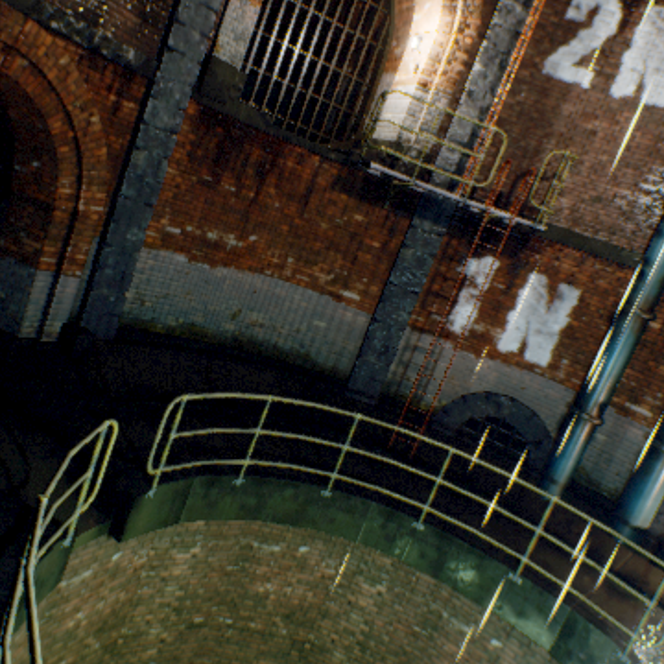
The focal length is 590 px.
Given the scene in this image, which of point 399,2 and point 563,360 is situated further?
point 399,2

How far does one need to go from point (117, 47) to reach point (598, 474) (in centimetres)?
1077

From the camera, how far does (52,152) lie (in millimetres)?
7827

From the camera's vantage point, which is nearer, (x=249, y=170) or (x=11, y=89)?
(x=11, y=89)

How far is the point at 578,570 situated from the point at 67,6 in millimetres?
10777

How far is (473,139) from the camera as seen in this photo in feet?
36.4

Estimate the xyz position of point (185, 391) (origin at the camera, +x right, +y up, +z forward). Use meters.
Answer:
(-2.50, -0.99, 9.79)

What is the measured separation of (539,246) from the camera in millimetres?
11548

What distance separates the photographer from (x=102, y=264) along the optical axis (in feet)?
29.2

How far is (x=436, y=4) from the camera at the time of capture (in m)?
10.8

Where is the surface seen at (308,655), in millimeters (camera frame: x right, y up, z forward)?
(-431, -5207, 9852)

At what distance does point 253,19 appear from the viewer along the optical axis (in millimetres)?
9291

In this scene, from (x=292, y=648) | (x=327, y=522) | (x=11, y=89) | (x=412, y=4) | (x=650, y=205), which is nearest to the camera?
(x=11, y=89)

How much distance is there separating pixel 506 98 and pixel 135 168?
274 inches

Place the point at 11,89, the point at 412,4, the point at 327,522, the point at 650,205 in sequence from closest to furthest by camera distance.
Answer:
the point at 11,89
the point at 327,522
the point at 650,205
the point at 412,4

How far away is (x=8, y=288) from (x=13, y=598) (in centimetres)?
607

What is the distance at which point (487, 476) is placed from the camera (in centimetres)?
1148

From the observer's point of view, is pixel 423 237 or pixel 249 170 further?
pixel 423 237

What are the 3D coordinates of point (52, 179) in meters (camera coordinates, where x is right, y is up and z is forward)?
(-4.05, 2.21, 8.03)

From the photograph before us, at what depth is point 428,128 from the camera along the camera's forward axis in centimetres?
1104

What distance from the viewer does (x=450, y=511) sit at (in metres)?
9.78

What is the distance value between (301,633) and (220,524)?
2.61 meters

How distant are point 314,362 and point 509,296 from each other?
13.1 feet
